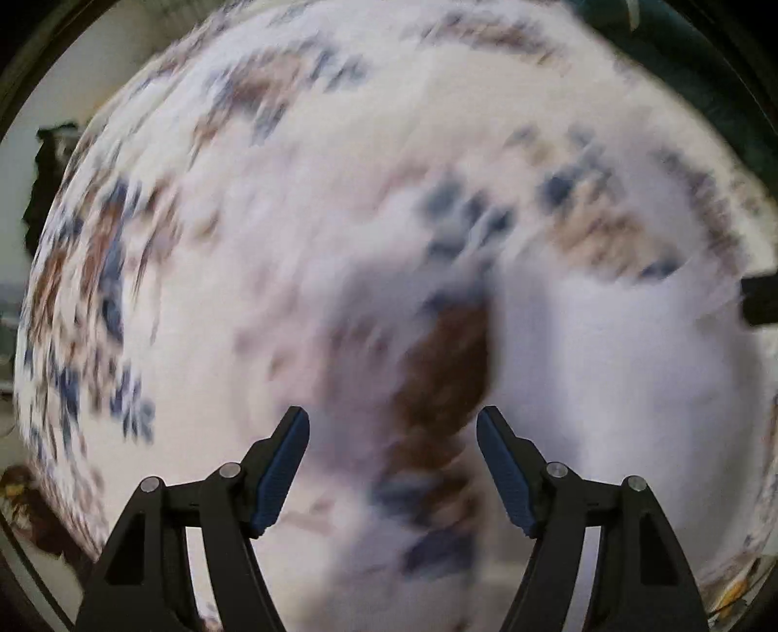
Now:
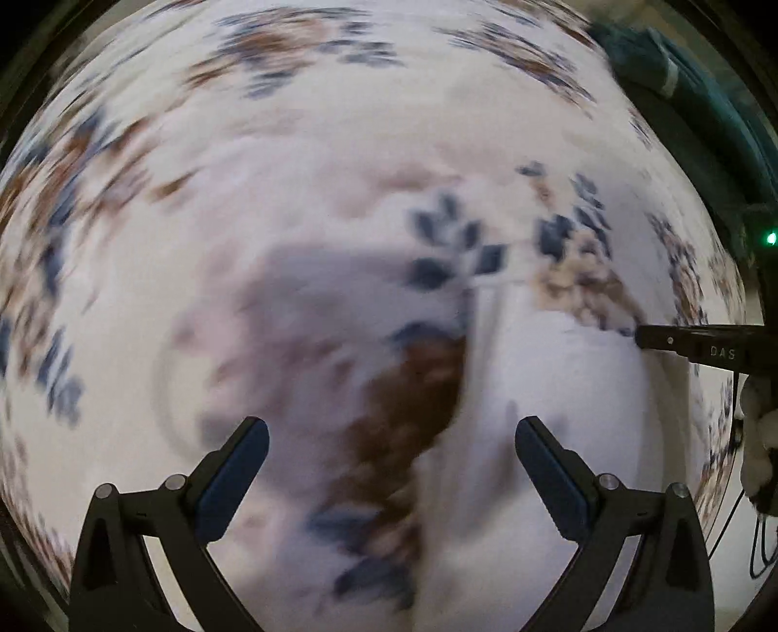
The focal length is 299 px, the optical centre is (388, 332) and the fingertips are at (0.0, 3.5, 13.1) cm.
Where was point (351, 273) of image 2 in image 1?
[373, 265]
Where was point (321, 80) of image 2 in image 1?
[310, 111]
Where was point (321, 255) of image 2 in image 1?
[344, 256]
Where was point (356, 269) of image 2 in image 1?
[376, 260]
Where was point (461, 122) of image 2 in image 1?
[445, 115]
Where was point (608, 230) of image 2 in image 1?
[613, 174]
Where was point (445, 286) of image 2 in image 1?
[458, 260]
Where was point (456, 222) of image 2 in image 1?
[458, 203]
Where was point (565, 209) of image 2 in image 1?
[564, 165]
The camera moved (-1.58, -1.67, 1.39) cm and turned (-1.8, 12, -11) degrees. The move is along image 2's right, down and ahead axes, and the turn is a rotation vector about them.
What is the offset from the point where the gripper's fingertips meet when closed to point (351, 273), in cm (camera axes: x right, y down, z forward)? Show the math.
Same point in image 1: (373, 265)
Lens distortion: small
Corrected for the turn = (373, 265) rotated by (1.8, -12, 11) degrees = (323, 245)
Parallax in x = 323 - 351 = -28 px
Pixels from centre = 323 - 388 = -65 px
Depth = (focal length * move right - pixels from centre * move ahead) / parallax = (299 * (-1.58) - (-65) * 1.39) / (-28) = (-472.42 - (-90.35)) / (-28) = -382.07 / (-28) = 13.6 cm
Right of the camera = (x - centre x) * depth / focal length = (351 - 388) * 13.6 / 299 = -1.7 cm
Down from the camera = (y - centre y) * depth / focal length = (273 - 332) * 13.6 / 299 = -2.7 cm
From the fingertips = (right, down, depth) - fingertips = (-1.7, -2.7, 13.6) - (0.0, 3.5, 13.1) = (-1.7, -6.2, 0.5) cm
Would closing now pinch that exact spot? no
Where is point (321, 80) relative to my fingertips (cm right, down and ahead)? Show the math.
Same point in image 1: (310, 111)
Lens distortion: too large to triangulate
Depth by eye ~ 14.3 cm
Right of the camera ~ -4.5 cm
Down from the camera ~ -16.8 cm
From the fingertips = (right, down, depth) - fingertips = (-4.5, -16.8, 14.3) - (0.0, 3.5, 13.1) = (-4.5, -20.3, 1.2) cm
Would closing now pinch that exact spot? no
